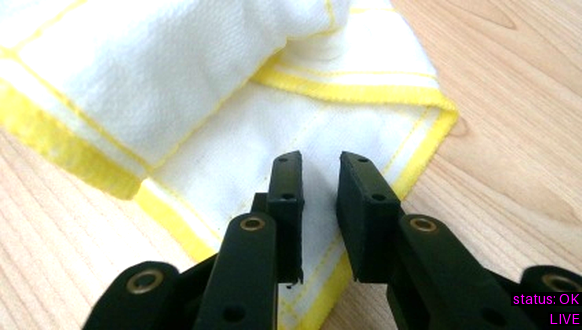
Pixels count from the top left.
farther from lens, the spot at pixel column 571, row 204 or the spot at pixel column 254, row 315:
the spot at pixel column 571, row 204
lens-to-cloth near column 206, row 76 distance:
10.1 cm
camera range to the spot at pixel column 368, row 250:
7.4 cm
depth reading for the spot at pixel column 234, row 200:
9.6 cm
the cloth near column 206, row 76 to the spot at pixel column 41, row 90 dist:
4.4 cm
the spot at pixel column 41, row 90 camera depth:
7.3 cm
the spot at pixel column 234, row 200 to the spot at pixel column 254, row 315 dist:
5.3 cm
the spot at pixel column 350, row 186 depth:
8.3 cm
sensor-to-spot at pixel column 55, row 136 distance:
6.8 cm
